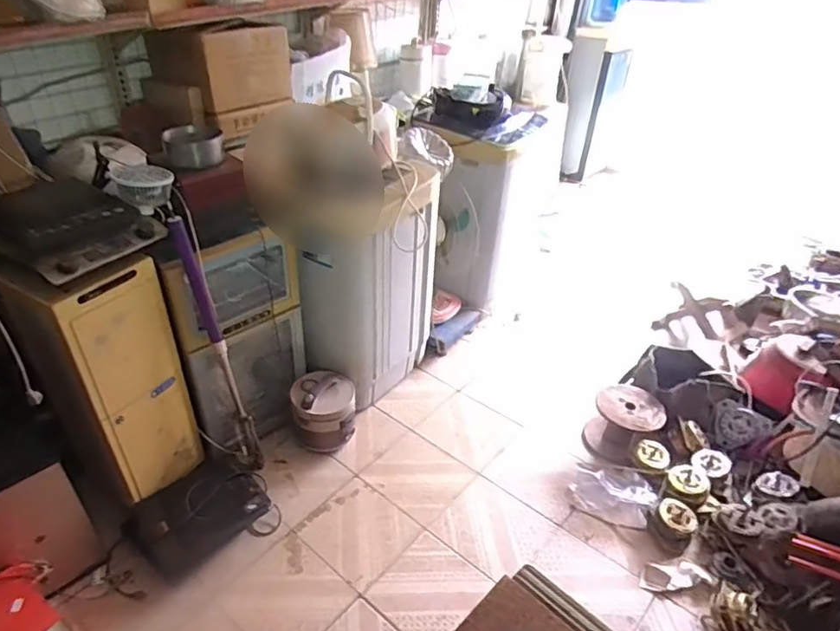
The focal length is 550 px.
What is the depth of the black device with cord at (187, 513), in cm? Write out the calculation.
Edges: (147, 561), (257, 475)
Actual size ~ 41.1 cm
Apparent size = sqrt((257 - 147)**2 + (561 - 475)**2) = 140 px
Depth = focal length * actual size / apparent size = 550 * 41.1 / 140 = 161.5 cm
